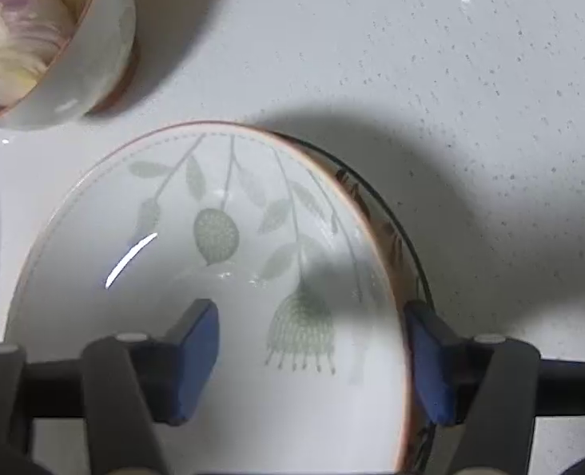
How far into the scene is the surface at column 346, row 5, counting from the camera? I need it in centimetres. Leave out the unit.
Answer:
24.9
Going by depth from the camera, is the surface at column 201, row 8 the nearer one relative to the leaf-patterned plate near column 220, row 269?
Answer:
no
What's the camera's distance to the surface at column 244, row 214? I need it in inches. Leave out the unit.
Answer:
8.5
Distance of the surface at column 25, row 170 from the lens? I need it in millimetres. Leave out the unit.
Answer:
334
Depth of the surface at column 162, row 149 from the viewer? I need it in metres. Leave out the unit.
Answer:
0.220
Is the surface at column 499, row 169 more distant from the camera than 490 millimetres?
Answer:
no
